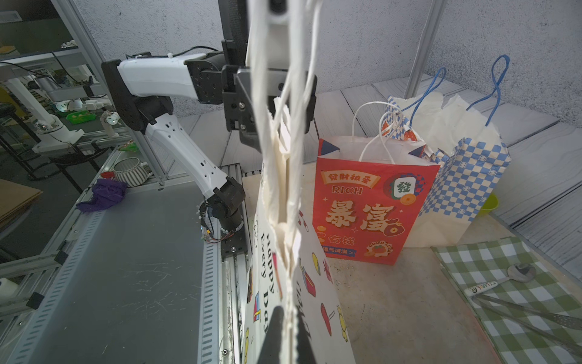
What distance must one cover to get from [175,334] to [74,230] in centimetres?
49.4

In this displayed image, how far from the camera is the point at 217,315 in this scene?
43.9 cm

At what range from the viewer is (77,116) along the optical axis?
3.008 feet

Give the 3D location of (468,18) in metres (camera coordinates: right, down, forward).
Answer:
(0.515, -0.465, 0.579)

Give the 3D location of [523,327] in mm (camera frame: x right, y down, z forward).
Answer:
(443, 232, 380)

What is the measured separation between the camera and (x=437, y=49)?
0.68 m

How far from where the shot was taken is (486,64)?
0.56m

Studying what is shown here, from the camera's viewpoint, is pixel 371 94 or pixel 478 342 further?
pixel 371 94

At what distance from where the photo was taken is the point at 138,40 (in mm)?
508

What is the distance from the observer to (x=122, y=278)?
50.7cm

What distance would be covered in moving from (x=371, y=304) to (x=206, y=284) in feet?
1.23

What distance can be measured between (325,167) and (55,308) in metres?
0.68

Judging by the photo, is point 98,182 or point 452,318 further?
point 98,182

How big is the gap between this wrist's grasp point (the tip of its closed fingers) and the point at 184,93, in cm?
36.7

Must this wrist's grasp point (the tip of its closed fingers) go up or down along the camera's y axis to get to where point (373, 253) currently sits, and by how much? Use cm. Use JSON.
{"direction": "down", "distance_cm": 8.1}

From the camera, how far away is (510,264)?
46.0 cm

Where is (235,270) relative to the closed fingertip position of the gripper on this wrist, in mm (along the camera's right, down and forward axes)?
(-131, 128, 411)

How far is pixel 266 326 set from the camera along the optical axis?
87 mm

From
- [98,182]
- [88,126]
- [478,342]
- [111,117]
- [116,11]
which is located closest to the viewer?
[478,342]

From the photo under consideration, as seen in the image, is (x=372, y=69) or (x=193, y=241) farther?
(x=372, y=69)

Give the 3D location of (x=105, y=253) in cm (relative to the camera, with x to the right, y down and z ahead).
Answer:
(-50.0, 15.2, 55.8)

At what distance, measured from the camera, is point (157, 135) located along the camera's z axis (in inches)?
16.90

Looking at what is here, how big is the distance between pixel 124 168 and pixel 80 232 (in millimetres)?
222

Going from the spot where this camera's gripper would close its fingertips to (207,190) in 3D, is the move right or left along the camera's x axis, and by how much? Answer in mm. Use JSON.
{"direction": "left", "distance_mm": 190}

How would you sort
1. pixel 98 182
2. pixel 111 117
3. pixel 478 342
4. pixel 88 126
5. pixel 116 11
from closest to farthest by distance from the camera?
pixel 478 342, pixel 116 11, pixel 98 182, pixel 111 117, pixel 88 126

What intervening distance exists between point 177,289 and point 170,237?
15.8 cm

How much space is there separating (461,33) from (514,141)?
13.05 inches
